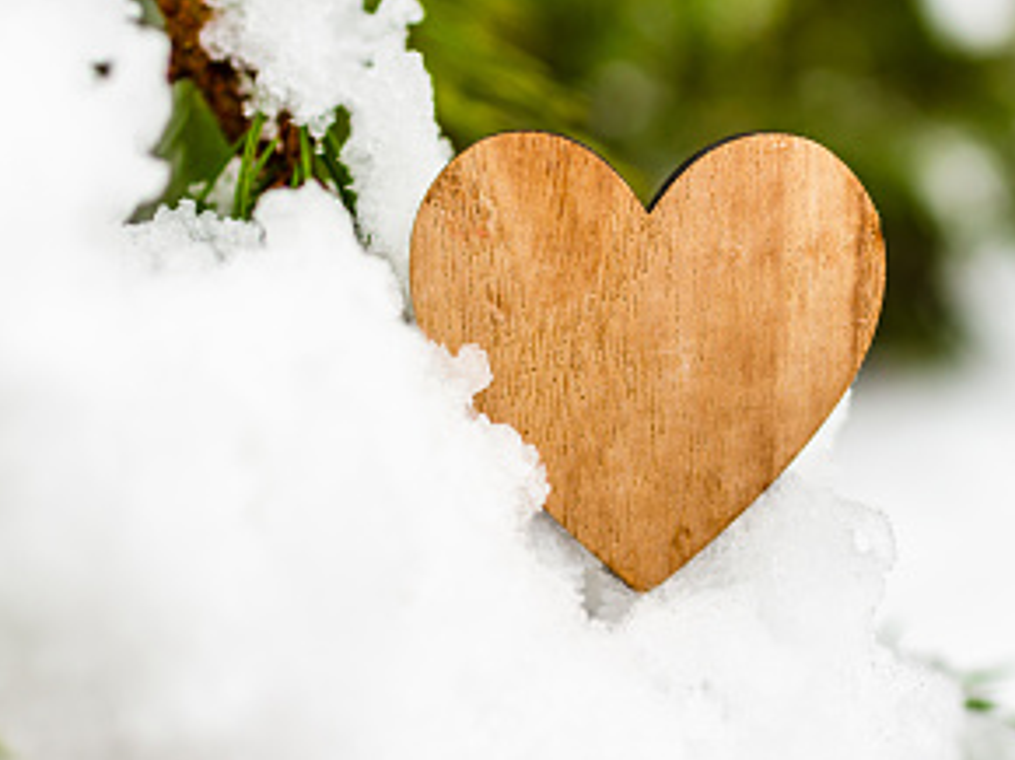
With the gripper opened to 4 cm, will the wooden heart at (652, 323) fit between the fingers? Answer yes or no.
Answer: no
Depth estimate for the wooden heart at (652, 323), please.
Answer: 221 mm
